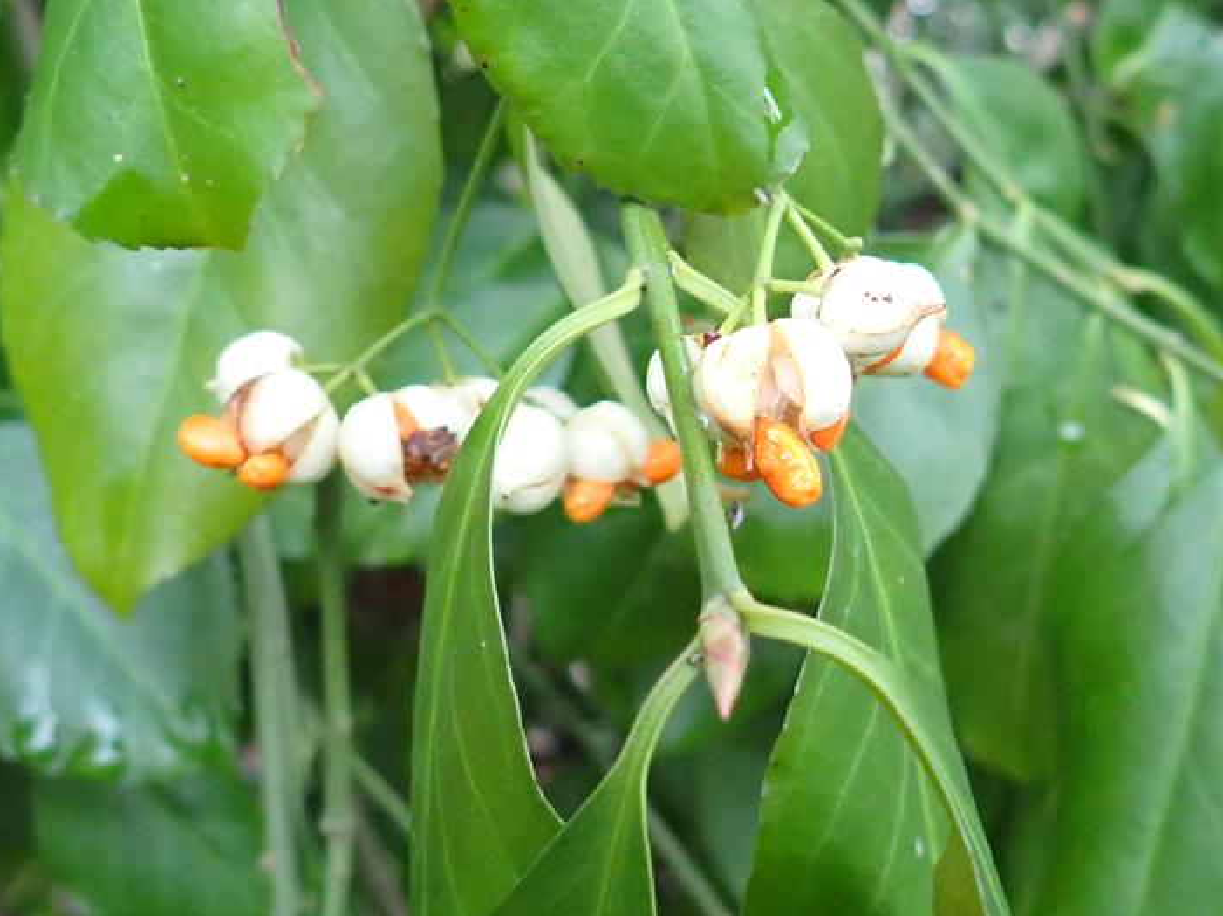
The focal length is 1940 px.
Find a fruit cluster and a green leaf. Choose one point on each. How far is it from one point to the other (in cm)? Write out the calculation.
Fruit cluster: at (419, 435), depth ≈ 14.1 cm
Green leaf: at (295, 243), depth ≈ 15.4 cm
Offset in the image plane ≈ 1.9 cm
Depth offset = 15.4 - 14.1 = 1.3 cm
Distance = sqrt(offset in the image plane^2 + depth offset^2) = sqrt(1.9^2 + 1.3^2) = 2.3 cm
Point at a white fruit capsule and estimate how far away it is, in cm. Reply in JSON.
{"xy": [775, 379], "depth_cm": 11.8}
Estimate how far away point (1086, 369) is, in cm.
20.4
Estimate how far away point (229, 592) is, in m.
0.183
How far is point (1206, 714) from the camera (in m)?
0.178
